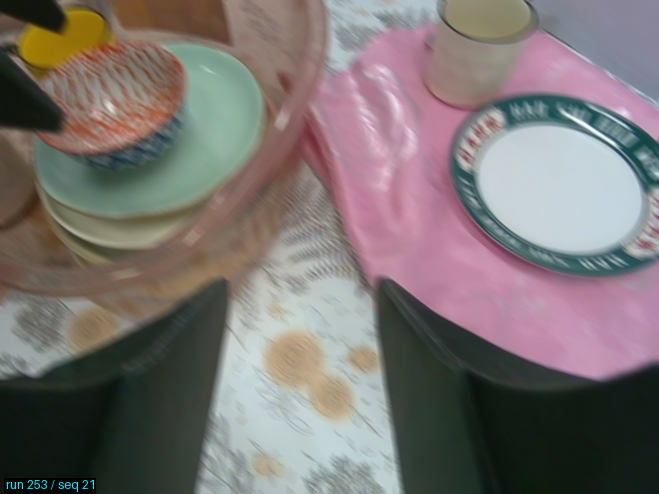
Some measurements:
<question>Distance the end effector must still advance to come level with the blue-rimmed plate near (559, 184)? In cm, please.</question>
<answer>21.1</answer>
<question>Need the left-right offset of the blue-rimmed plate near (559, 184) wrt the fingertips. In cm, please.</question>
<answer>right 23.6</answer>
